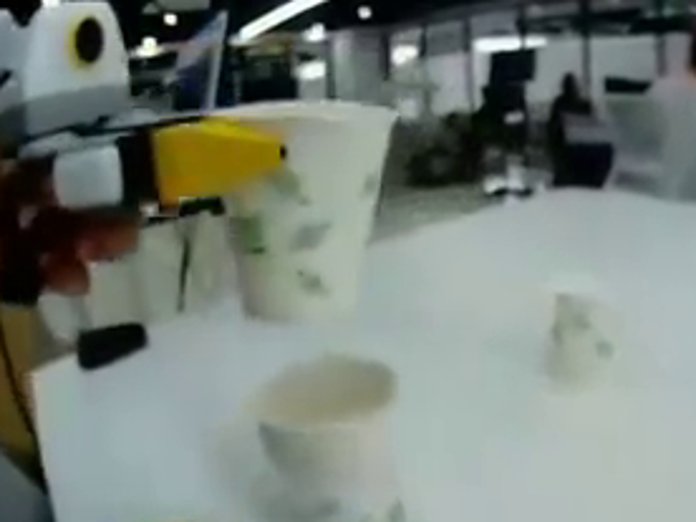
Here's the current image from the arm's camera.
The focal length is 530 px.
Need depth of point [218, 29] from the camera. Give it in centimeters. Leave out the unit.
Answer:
69.6
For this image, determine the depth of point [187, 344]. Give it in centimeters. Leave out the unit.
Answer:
62.0
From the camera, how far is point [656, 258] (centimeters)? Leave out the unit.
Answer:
66.9
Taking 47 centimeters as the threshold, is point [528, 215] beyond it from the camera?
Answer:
yep
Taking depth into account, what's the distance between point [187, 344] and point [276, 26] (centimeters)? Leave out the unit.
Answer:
609.6
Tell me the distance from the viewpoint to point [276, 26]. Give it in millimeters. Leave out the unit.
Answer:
5947
